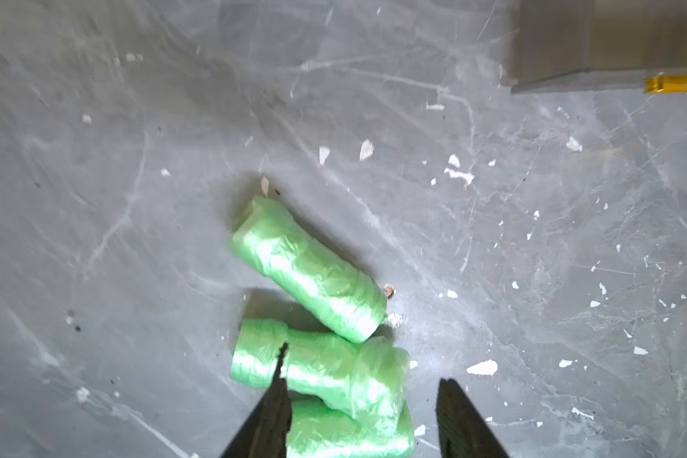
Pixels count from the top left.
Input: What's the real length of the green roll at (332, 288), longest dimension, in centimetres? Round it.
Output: Around 11 centimetres long.
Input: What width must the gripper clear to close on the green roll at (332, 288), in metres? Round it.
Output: I'd put it at 0.03 metres.
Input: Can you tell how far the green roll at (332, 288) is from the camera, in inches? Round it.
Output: Around 8 inches.
